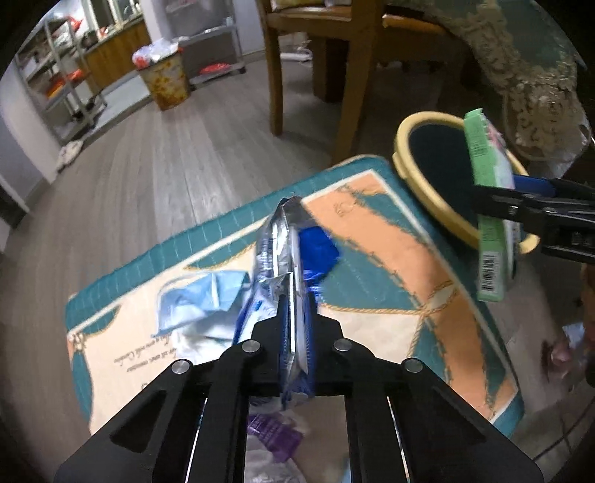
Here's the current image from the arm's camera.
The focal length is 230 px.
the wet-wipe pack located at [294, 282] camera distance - 12.4 cm
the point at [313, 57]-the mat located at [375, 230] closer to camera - the mat located at [375, 230]
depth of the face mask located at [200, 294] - 14.6 cm
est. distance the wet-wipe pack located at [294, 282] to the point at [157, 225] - 57.9 cm
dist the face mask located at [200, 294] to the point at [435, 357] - 20.9 cm
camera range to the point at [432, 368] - 16.3 cm
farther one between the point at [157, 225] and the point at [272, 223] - the point at [157, 225]
